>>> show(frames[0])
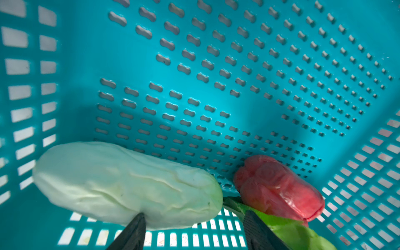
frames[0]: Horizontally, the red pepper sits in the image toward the right.
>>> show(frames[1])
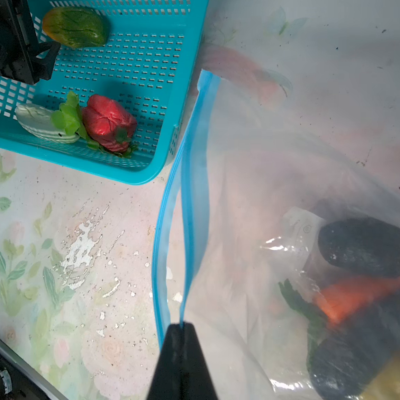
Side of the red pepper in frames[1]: left.
